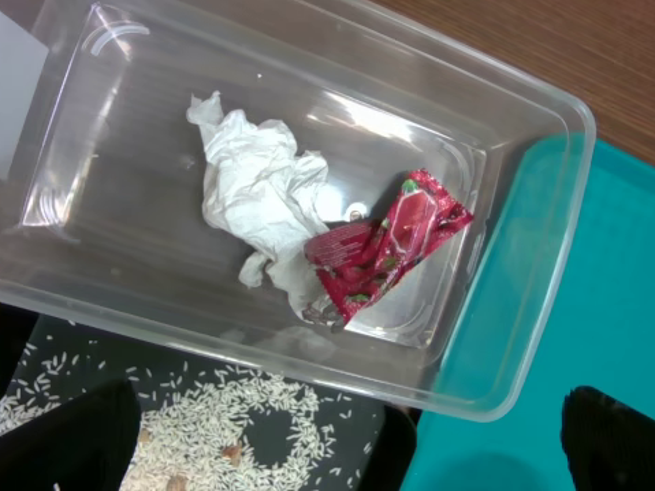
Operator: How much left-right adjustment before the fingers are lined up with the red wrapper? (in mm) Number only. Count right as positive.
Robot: 11
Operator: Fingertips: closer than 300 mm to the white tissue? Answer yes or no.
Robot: Yes
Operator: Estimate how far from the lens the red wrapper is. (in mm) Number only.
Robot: 293
